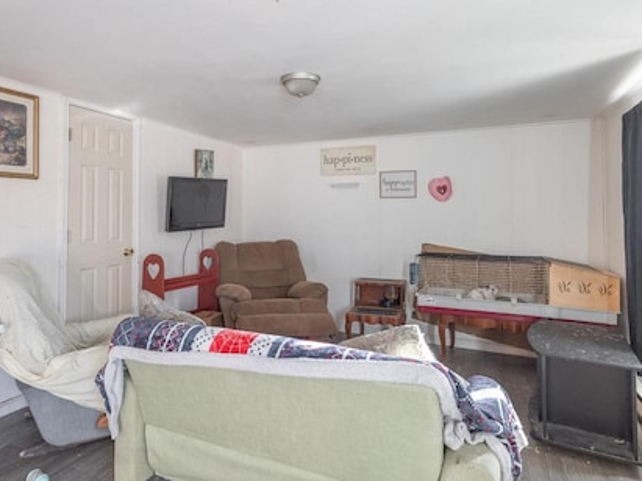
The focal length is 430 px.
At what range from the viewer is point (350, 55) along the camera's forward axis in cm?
238

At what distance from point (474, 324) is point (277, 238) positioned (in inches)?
96.0

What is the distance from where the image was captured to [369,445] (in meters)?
1.45

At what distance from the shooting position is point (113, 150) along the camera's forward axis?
3480 mm

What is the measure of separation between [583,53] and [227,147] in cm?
361

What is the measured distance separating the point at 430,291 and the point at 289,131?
6.84 feet

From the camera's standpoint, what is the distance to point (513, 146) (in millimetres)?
4327

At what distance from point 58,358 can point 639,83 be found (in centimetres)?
384

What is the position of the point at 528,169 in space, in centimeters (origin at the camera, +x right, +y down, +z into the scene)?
(194, -67, 429)

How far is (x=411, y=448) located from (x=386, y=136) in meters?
3.79

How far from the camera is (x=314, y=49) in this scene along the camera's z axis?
2260 millimetres

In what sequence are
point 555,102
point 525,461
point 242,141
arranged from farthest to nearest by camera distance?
point 242,141 → point 555,102 → point 525,461

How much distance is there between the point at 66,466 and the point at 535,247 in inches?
163

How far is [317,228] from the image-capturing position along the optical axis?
16.7ft

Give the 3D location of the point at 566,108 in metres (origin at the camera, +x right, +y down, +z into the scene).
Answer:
(1.94, -1.06, 3.66)

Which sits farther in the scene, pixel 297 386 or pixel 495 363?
pixel 495 363

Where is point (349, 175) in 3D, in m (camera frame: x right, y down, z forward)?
(0.30, -0.74, 4.94)

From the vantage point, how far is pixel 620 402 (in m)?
2.56

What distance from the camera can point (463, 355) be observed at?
4.26m

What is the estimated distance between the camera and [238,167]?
5.29 m

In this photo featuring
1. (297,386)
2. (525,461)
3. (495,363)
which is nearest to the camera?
(297,386)

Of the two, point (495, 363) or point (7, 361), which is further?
point (495, 363)

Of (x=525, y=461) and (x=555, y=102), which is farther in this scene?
(x=555, y=102)
